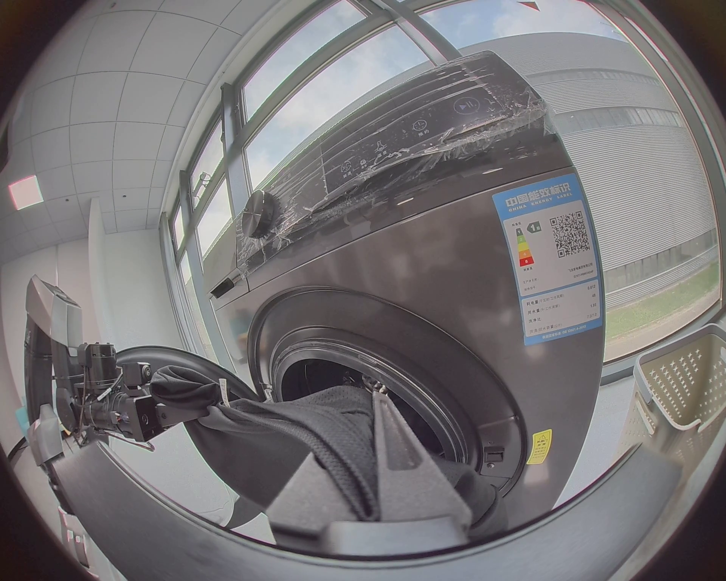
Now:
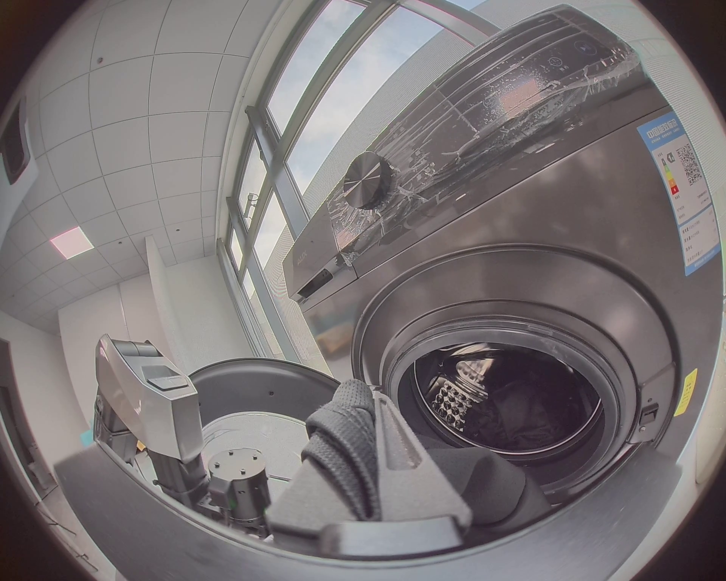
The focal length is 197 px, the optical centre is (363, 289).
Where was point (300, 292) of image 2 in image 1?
[212, 292]
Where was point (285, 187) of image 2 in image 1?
[237, 175]
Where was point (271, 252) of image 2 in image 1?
[214, 238]
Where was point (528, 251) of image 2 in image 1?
[355, 297]
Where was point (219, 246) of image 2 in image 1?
[163, 221]
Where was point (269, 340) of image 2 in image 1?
[199, 329]
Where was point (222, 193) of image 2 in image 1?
[177, 166]
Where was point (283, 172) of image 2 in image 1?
[239, 159]
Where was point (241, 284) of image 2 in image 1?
[178, 266]
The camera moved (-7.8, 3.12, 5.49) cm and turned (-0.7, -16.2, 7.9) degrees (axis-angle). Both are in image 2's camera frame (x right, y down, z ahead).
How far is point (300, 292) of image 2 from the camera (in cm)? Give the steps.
Same point in image 1: (212, 292)
Lens distortion: too large to triangulate
Depth by eye ~ 35.6 cm
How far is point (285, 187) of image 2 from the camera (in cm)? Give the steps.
Same point in image 1: (237, 175)
Lens distortion: too large to triangulate
Depth by eye ~ 133.7 cm
